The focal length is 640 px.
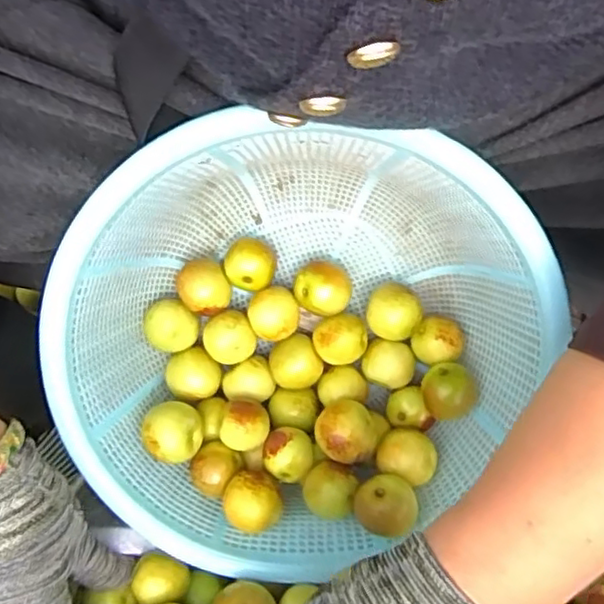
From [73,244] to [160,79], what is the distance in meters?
0.094

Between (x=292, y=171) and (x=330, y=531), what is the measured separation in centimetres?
22.0

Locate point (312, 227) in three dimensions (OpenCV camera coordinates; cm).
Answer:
(0.7, -4.8, 41.1)

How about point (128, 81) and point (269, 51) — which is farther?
point (128, 81)

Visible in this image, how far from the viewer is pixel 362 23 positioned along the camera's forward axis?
0.191m

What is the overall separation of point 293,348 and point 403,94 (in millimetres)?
201

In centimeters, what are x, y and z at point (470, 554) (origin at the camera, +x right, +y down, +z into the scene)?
(6.7, 10.1, 25.5)

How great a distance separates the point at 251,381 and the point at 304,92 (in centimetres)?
22.2

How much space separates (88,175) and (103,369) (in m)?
0.113

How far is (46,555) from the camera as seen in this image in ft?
1.037

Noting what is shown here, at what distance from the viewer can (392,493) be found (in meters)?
0.366

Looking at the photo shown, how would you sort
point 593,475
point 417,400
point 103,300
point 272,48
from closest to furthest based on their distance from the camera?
point 272,48, point 593,475, point 103,300, point 417,400

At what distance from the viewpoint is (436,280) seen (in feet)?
1.369

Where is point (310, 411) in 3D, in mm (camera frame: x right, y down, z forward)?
(5, 70, 409)

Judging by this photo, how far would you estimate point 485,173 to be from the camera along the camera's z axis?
1.016 ft

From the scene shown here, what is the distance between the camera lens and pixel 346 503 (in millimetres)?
375

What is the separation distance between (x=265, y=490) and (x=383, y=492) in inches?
2.67

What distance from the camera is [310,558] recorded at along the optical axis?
37.9 cm

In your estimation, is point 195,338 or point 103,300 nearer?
point 103,300

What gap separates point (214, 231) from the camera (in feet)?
1.347

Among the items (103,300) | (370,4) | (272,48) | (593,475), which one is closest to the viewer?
(370,4)

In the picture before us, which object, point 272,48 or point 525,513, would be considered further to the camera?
point 525,513

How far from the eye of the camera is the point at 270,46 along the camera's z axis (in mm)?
210
